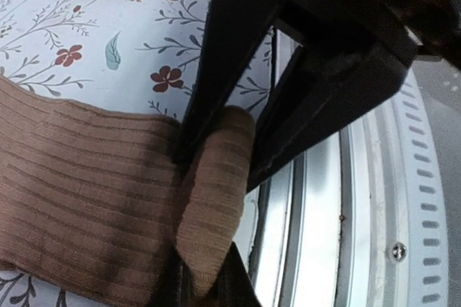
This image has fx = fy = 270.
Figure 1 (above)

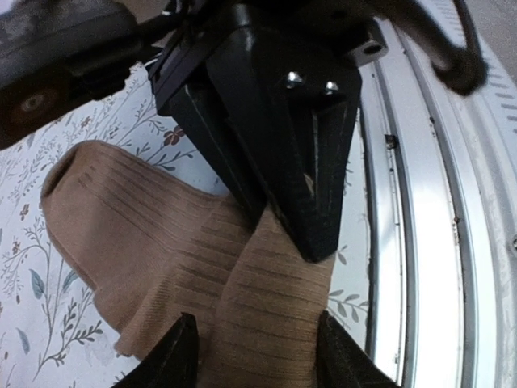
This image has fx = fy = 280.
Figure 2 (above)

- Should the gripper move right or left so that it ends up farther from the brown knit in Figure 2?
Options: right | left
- right
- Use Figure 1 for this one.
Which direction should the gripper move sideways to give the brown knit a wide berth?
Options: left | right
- right
